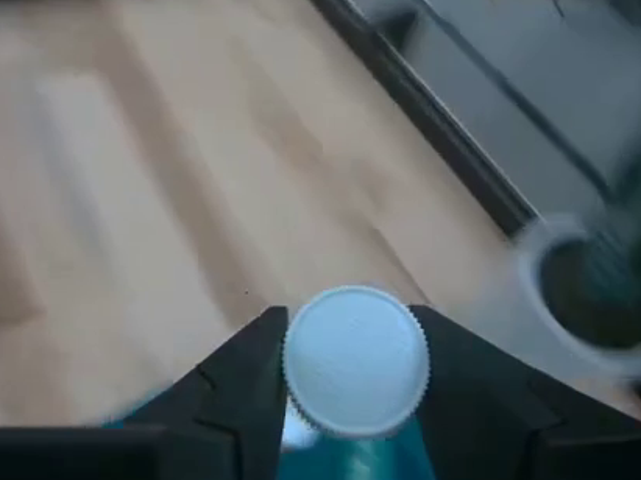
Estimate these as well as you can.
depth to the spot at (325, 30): 49.2 cm
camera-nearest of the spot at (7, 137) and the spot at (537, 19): the spot at (7, 137)
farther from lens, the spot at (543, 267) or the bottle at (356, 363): the spot at (543, 267)
